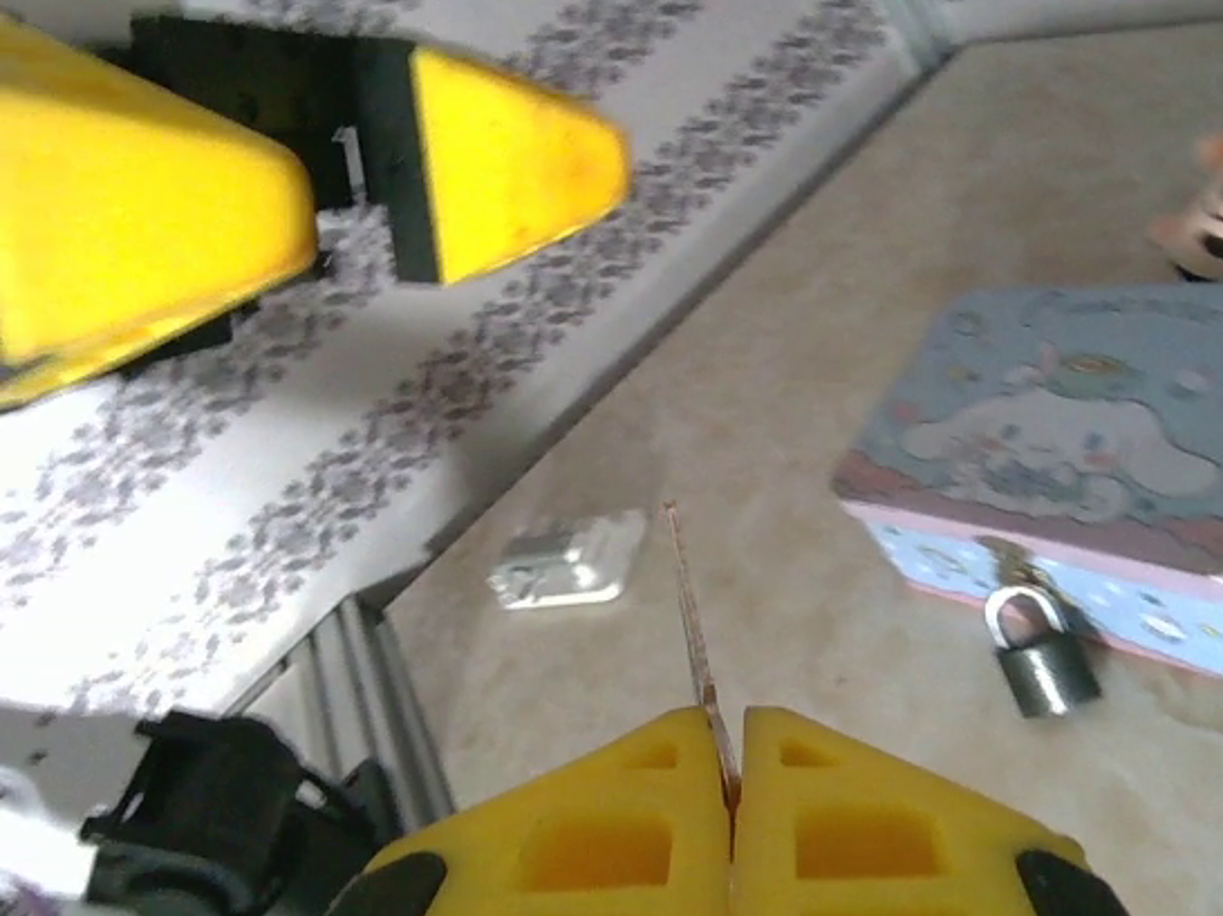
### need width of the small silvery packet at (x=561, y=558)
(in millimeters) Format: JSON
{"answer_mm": 52}

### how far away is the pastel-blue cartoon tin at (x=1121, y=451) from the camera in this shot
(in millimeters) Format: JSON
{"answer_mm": 311}

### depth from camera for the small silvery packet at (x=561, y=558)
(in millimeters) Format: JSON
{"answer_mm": 552}

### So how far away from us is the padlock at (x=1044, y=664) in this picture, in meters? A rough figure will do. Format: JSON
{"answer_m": 0.33}

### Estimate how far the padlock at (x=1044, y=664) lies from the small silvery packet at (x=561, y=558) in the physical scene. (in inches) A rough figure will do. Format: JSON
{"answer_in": 12}

